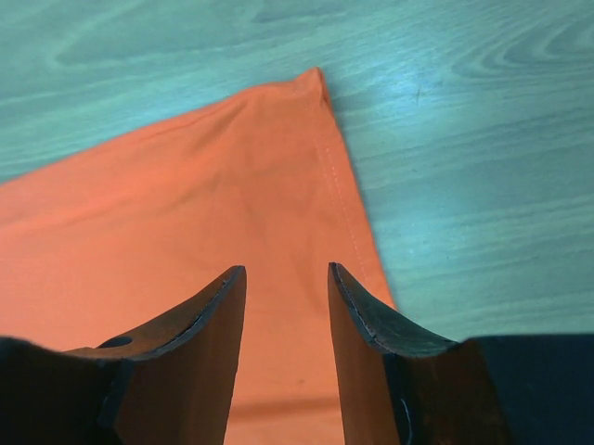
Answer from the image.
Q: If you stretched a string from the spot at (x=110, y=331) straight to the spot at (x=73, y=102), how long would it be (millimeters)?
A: It comes to 172 mm.
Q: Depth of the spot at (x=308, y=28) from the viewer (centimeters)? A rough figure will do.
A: Around 21 cm.
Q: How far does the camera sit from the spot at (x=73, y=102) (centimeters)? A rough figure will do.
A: Depth: 24 cm.
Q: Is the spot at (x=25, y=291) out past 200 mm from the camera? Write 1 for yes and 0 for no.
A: 1
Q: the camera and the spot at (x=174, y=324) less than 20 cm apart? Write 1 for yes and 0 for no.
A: 1
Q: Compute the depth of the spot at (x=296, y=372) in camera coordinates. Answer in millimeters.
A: Its depth is about 280 mm.
